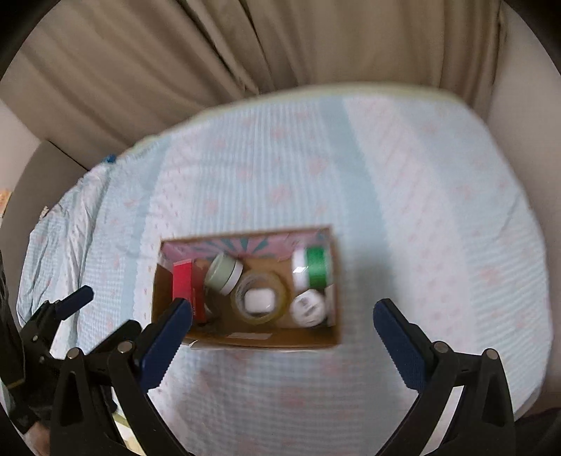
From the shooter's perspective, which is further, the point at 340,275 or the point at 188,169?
the point at 188,169

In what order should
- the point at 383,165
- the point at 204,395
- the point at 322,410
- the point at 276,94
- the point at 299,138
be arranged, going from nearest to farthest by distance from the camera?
the point at 322,410
the point at 204,395
the point at 383,165
the point at 299,138
the point at 276,94

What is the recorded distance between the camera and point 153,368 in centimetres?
6.1

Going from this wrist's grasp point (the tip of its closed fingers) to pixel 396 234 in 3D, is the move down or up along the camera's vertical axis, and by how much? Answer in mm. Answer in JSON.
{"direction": "up", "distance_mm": 42}

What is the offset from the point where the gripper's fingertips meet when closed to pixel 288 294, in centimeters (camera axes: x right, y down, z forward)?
(1.0, 6.0, 22.5)

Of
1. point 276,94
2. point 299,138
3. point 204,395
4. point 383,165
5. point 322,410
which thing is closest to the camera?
point 322,410

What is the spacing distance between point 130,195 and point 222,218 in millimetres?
434

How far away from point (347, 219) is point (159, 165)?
0.61 meters

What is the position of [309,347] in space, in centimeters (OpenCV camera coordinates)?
(3.5, 13.8, 24.5)

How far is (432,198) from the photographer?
0.36 metres

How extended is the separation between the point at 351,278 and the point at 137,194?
0.68 m

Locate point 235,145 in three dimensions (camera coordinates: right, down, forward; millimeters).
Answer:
(-126, -248, 538)

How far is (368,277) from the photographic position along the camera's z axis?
1.128ft

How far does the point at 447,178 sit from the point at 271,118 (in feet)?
1.59

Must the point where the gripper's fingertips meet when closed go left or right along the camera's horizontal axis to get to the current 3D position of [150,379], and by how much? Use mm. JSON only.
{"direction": "left", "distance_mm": 51}

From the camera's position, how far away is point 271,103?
1.898 ft

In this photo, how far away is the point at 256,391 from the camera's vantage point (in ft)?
1.02

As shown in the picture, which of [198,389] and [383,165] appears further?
[383,165]

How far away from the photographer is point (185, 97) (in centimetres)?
62.6

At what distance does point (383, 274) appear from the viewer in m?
0.34

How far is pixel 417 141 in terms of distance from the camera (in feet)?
1.34

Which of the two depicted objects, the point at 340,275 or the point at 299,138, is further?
the point at 299,138

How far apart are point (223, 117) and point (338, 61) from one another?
0.43 metres

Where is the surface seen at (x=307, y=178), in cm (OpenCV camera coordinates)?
(5.4, -12.4, 44.1)

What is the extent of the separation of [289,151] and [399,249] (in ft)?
1.07

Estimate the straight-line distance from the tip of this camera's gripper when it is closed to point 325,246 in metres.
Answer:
0.19

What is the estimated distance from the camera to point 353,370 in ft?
0.95
